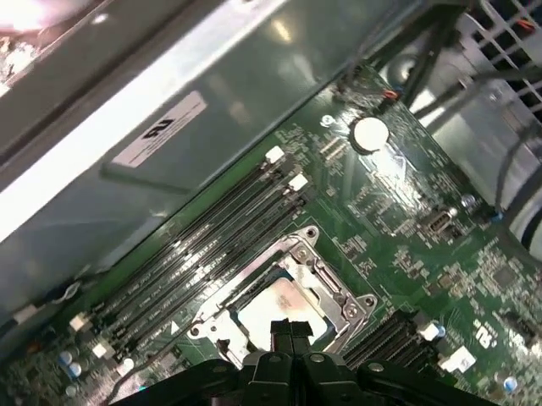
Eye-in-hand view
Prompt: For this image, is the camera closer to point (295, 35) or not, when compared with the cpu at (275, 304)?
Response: Yes.

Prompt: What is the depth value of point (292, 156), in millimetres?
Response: 208 mm from the camera.

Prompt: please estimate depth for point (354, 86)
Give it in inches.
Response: Depth: 8.2 in.

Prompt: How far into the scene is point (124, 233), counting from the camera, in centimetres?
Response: Looks like 16.7 cm.

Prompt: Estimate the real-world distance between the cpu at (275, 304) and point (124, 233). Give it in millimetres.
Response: About 95 mm apart.

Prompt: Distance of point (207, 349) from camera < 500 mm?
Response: Yes.

